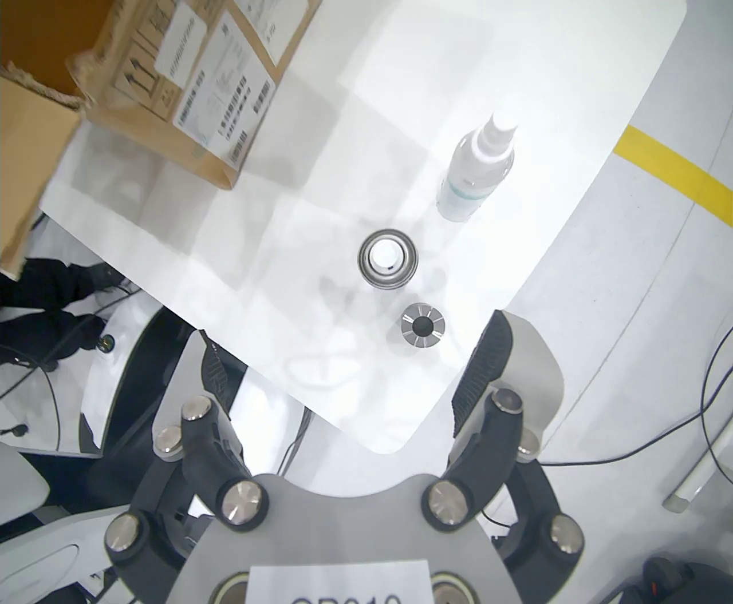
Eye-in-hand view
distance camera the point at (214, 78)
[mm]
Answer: Estimated at 222 mm.
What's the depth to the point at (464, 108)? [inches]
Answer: Somewhere near 10.5 in.
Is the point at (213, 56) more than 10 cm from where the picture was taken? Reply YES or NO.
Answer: YES.
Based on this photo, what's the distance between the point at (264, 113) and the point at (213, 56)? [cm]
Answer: It's about 9.4 cm.
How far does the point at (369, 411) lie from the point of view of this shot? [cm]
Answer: Around 30.5 cm.
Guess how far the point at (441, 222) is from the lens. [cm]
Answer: It's 27.8 cm away.
